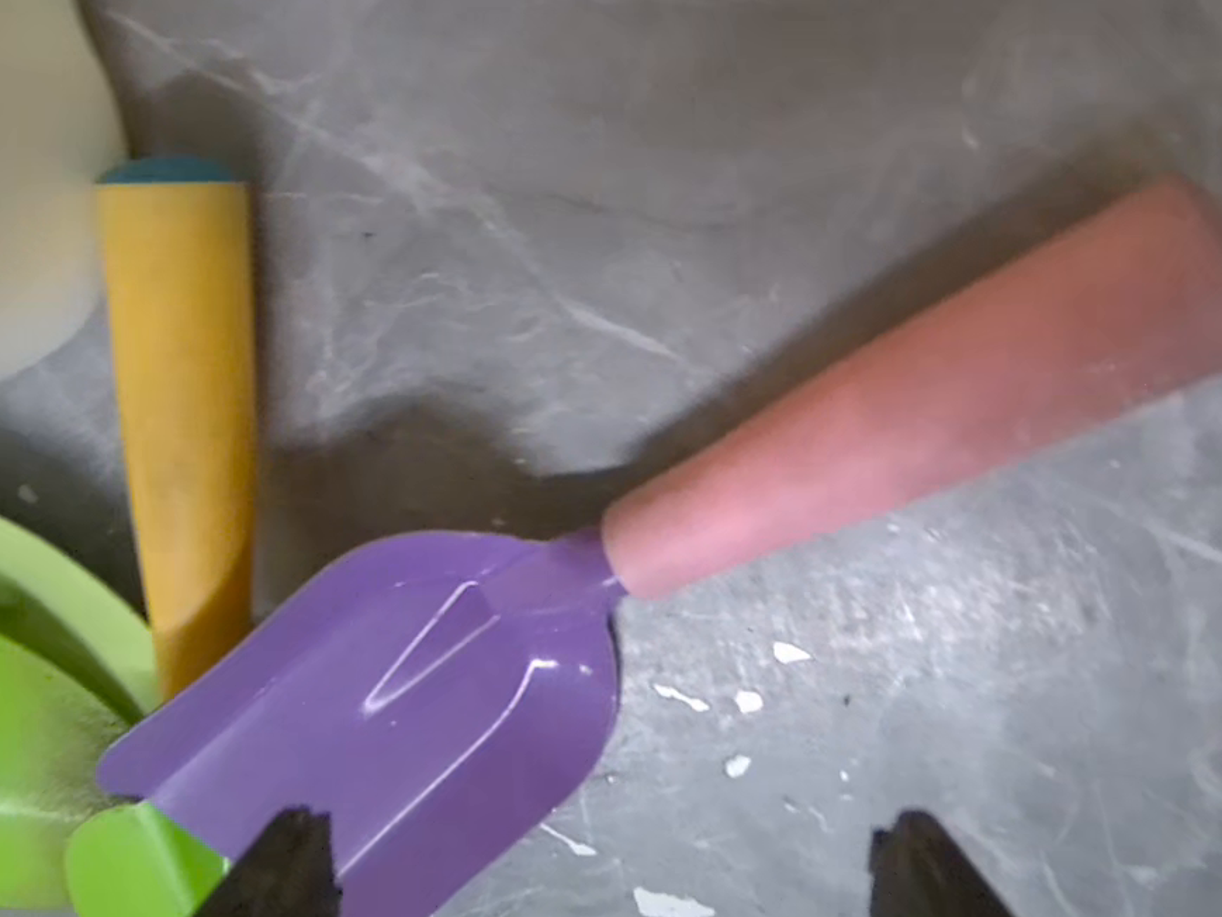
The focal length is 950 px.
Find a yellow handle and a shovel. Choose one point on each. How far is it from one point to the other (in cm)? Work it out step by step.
Yellow handle: pixel (168, 201), depth ≈ 16.4 cm
Shovel: pixel (411, 706), depth ≈ 17.7 cm
Gap across the image ≈ 9.5 cm
Depth gap = 17.7 − 16.4 = 1.3 cm
Distance = √(gap across the image² + depth gap²) = √(9.5² + 1.3²) = 9.6 cm
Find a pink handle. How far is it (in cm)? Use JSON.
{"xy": [1134, 307], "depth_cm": 12.4}
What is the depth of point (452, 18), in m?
0.17
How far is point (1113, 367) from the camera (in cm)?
12.6
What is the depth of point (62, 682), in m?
0.22
